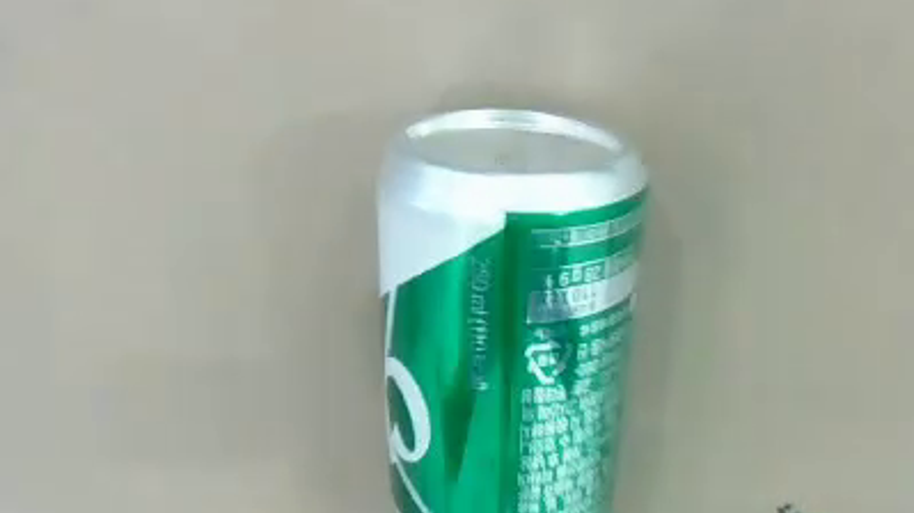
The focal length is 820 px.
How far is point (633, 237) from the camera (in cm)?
15.4
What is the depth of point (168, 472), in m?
0.229
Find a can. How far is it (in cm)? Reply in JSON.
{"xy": [509, 207], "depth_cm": 14.1}
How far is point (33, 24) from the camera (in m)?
0.168
